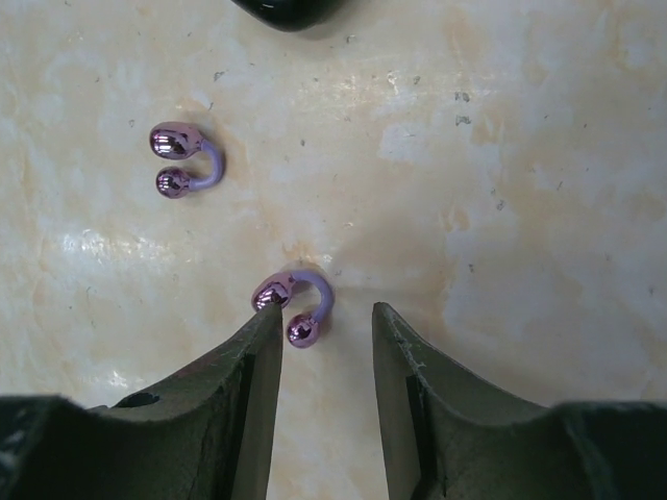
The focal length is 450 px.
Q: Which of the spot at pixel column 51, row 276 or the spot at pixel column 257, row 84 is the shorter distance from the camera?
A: the spot at pixel column 257, row 84
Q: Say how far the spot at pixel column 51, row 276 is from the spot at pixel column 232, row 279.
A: approx. 0.11 m
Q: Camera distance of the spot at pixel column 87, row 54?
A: approx. 0.18 m
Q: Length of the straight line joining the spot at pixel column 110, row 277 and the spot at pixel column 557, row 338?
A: approx. 0.19 m
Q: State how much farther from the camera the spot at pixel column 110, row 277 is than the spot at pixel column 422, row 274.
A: approx. 0.06 m
